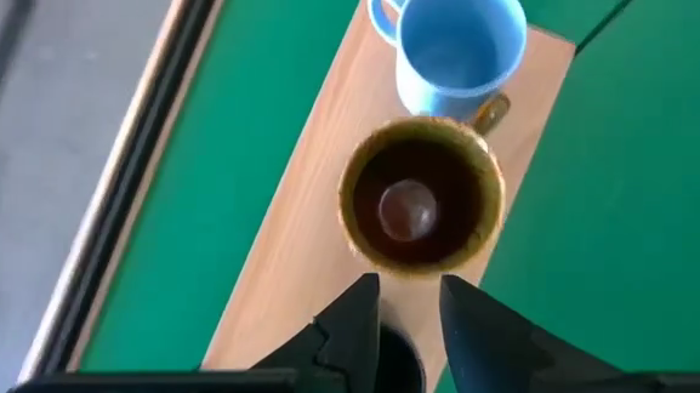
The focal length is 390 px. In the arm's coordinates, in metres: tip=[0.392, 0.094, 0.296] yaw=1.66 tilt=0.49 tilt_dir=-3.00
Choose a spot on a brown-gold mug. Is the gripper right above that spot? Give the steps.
Brown-gold mug: pixel (421, 186)
Spot straight below the gripper: (394, 281)
Error right in the image ≈ 0.024 m
Error up in the image ≈ 0.081 m
Image right, in the arm's axes = (cos(yaw), sin(yaw)) = (cos(1.66), sin(1.66)) = (-0.089, 0.996)
Image up, in the arm's axes = (-sin(yaw), cos(yaw)) = (-0.996, -0.089)
Move = error right × image right + error up × image up = 0.024 × (-0.089, 0.996) + 0.081 × (-0.996, -0.089) = (-0.083, 0.017) m
Target = tip + move = (0.392, 0.094) + (-0.083, 0.017) = (0.309, 0.111) m
Distance to move = √((-0.083)² + 0.017²) = 0.085 m
Lined up (within 0.02 m)? 0.085 ≥ 0.02, so no
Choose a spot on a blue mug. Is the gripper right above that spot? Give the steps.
Blue mug: pixel (456, 38)
Spot straight below the gripper: (394, 281)
Error right in the image ≈ 0.052 m
Error up in the image ≈ 0.198 m
Image right, in the arm's axes = (cos(yaw), sin(yaw)) = (cos(1.66), sin(1.66)) = (-0.089, 0.996)
Image up, in the arm's axes = (-sin(yaw), cos(yaw)) = (-0.996, -0.089)
Move = error right × image right + error up × image up = 0.052 × (-0.089, 0.996) + 0.198 × (-0.996, -0.089) = (-0.202, 0.034) m
Target = tip + move = (0.392, 0.094) + (-0.202, 0.034) = (0.190, 0.128) m
Distance to move = √((-0.202)² + 0.034²) = 0.205 m
Lined up (within 0.02 m)? 0.205 ≥ 0.02, so no
